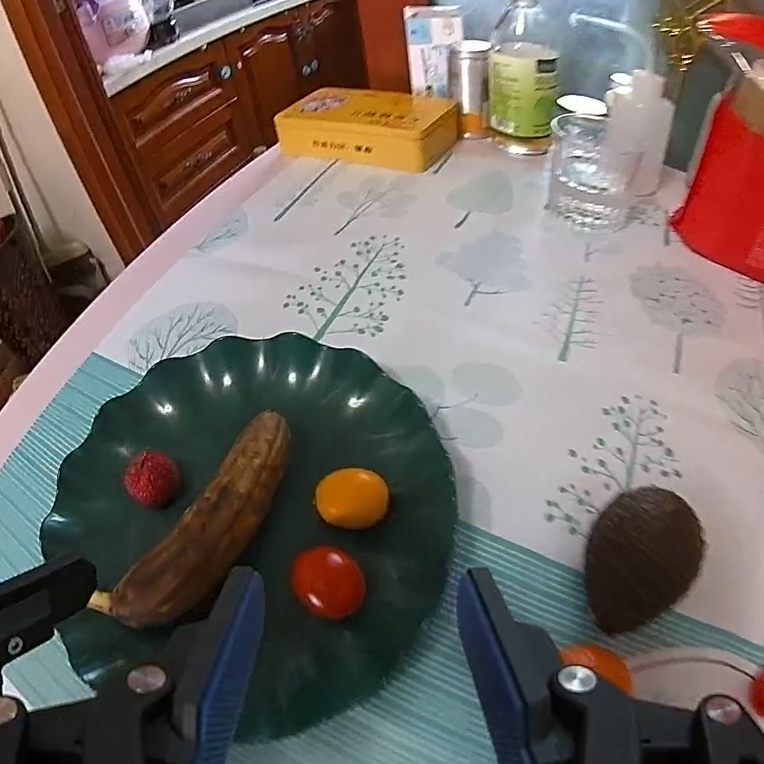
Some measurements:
When grasped by the same hand, would the orange-red tomato near (326, 579) stick out further from the fingers than the yellow box near (392, 130)?
Answer: no
If the robot must push one through a tight opening, which is the safer choice, the yellow box near (392, 130) or the orange-red tomato near (326, 579)?
Answer: the orange-red tomato
